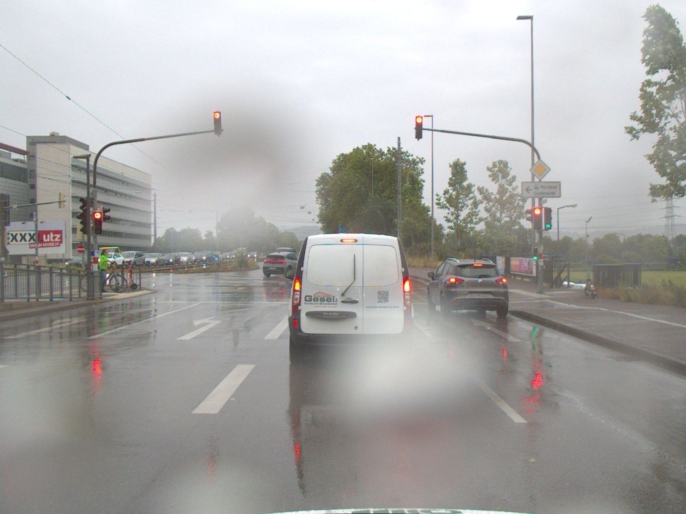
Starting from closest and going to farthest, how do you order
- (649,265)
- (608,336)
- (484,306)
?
(608,336) < (484,306) < (649,265)

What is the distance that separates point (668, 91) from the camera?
19266 millimetres

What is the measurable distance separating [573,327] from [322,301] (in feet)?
22.9

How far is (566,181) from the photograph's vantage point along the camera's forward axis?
26363mm

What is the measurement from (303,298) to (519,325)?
1889 cm

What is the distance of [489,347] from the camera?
17231 mm

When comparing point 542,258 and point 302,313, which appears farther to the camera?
point 542,258

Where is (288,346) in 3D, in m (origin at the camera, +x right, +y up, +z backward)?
(-0.73, -1.15, -9.32)

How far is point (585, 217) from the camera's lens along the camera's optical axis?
85.8 feet

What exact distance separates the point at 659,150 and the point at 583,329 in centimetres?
1047

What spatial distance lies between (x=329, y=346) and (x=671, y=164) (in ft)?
51.5

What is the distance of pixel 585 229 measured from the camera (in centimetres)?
2620

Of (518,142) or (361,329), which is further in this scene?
(518,142)

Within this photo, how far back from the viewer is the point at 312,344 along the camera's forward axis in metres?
9.35

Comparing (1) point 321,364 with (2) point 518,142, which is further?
(2) point 518,142

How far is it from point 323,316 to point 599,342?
18.9 ft

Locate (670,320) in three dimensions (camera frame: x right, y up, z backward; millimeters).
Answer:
(6911, -1271, -14356)

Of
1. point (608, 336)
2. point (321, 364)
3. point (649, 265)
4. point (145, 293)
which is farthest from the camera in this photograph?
point (145, 293)

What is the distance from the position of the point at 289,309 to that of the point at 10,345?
11107 mm

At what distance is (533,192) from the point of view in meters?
26.5

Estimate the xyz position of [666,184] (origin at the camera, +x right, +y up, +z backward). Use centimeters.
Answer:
(985, 210, -2075)

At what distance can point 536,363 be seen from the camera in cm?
991

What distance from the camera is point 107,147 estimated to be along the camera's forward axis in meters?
26.7
